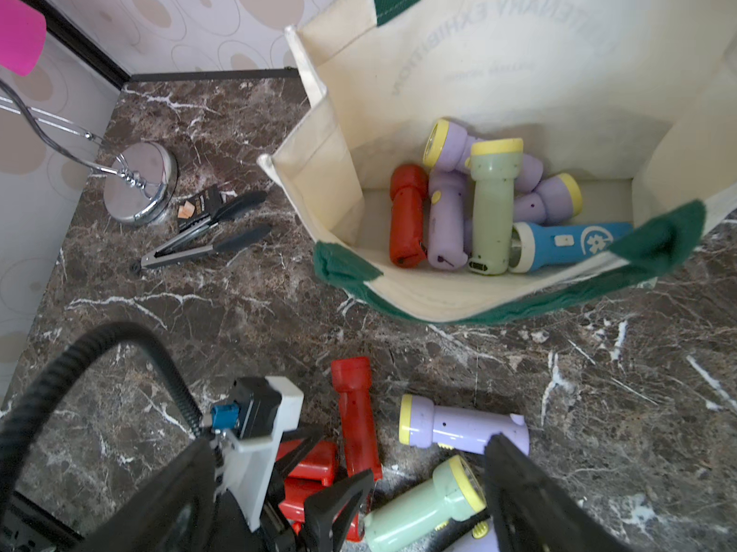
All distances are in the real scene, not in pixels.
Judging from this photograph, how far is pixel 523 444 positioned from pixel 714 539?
0.163 meters

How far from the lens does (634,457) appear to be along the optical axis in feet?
1.024

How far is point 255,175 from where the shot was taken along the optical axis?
1.596 feet

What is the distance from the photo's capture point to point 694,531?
11.53 inches

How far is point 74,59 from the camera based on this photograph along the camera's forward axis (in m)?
0.579

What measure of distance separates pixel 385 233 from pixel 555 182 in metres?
0.186

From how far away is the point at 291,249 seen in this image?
443 millimetres

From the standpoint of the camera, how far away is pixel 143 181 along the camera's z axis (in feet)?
1.682

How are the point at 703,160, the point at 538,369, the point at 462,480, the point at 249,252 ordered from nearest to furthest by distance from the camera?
1. the point at 703,160
2. the point at 462,480
3. the point at 538,369
4. the point at 249,252

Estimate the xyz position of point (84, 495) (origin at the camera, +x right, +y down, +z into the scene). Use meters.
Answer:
(-0.414, 0.298, 0.433)

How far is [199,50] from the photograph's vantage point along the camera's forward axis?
1.807 ft

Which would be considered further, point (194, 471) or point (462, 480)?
point (462, 480)

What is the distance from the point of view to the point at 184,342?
450 mm

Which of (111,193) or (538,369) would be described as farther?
(111,193)

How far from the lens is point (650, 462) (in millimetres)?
309

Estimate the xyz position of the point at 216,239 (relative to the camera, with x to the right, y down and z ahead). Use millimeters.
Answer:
(-238, -53, 476)

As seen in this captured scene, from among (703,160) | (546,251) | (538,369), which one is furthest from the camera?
(538,369)

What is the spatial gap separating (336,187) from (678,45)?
0.866ft

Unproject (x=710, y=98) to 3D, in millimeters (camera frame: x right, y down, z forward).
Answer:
(238, -116, 237)

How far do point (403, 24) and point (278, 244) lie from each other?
28.9cm

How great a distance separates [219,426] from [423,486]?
22.1 cm

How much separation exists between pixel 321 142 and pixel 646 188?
0.279 m

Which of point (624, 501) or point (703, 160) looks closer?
point (703, 160)
